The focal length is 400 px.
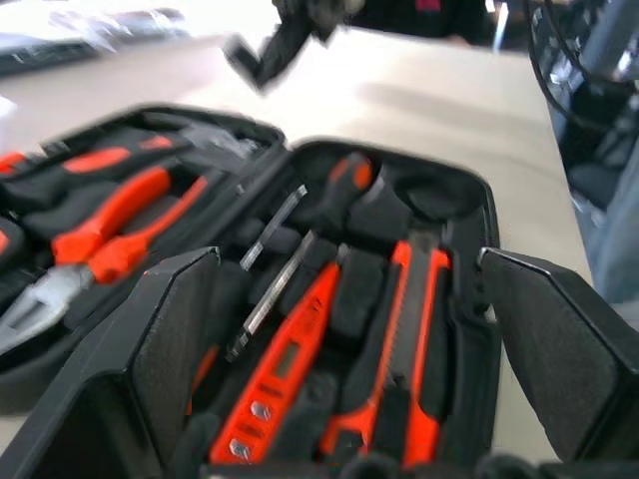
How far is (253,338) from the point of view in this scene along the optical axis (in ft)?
0.557

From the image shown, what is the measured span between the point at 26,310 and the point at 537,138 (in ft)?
1.444

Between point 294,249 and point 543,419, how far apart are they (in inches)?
5.78

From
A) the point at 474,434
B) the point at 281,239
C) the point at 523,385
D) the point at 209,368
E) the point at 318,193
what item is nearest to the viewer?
the point at 523,385

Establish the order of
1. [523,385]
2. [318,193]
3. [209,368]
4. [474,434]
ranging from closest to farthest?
[523,385]
[474,434]
[209,368]
[318,193]

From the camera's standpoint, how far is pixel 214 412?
0.458ft

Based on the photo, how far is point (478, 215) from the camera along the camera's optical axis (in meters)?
0.240

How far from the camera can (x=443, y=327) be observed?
0.571 ft

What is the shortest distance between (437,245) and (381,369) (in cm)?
9.0

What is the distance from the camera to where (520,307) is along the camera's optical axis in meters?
0.084

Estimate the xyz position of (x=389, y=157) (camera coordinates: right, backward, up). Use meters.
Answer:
(0.051, -0.285, 0.061)

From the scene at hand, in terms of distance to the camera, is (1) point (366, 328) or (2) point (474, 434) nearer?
(2) point (474, 434)

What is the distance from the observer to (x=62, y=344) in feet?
0.486

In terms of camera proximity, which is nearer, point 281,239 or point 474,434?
point 474,434

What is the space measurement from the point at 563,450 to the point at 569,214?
0.899 ft

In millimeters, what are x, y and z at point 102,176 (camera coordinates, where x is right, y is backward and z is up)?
(-132, -239, 40)

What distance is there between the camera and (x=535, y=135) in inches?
15.94

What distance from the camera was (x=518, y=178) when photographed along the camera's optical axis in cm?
33.2

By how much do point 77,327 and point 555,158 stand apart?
0.397 meters

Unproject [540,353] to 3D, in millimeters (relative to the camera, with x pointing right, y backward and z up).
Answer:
(43, -76, -22)

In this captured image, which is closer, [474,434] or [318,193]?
[474,434]

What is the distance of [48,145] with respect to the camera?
26.1cm

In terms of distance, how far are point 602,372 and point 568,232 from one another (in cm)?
25.2
